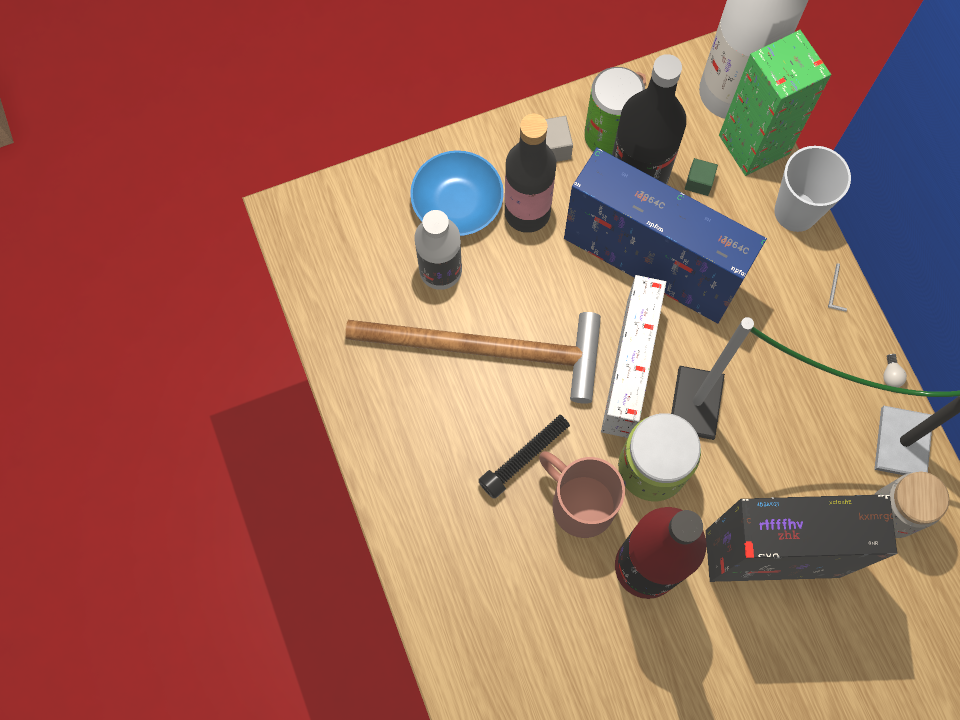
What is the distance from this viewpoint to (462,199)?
5.084ft

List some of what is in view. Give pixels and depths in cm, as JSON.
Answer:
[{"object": "box", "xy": [773, 102], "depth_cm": 138.9}, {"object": "bottle", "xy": [653, 123], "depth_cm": 134.0}]

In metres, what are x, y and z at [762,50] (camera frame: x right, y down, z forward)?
(0.326, -0.357, 1.385)

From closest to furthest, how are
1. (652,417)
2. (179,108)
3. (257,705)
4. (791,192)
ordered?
(652,417) → (791,192) → (257,705) → (179,108)

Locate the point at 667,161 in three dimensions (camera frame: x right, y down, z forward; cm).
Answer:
(22.0, -23.3, 141.1)

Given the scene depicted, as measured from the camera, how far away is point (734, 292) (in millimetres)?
1394

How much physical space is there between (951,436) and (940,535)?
881 millimetres

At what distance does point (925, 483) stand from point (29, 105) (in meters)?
2.05

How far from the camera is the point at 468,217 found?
1.54m

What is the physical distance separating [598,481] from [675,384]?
0.16 meters

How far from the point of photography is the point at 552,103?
62.73 inches

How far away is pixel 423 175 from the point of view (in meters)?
1.54

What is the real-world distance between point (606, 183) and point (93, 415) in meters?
1.40

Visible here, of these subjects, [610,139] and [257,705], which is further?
[257,705]

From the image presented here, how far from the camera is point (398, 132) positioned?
8.426 feet

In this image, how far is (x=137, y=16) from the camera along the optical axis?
8.713 ft

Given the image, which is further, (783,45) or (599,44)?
(599,44)

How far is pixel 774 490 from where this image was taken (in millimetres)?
1440
